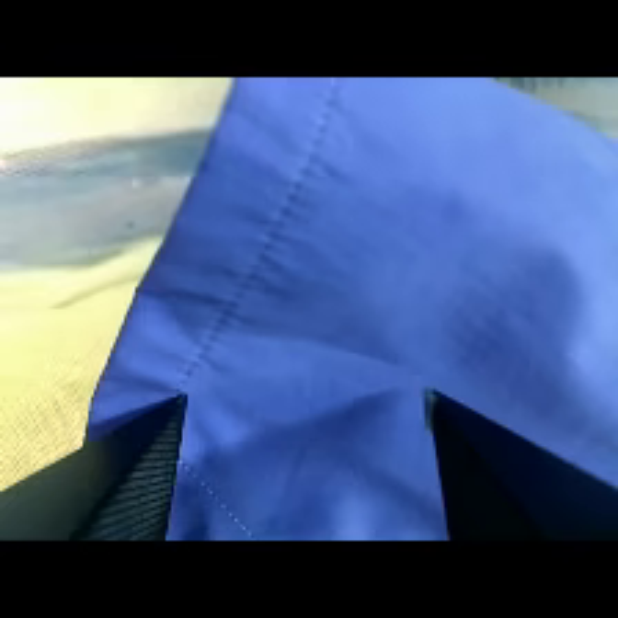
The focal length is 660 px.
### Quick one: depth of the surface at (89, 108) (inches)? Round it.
5

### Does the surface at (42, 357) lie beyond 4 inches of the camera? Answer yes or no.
yes

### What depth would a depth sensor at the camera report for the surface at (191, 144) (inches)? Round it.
6

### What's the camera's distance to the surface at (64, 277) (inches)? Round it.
5

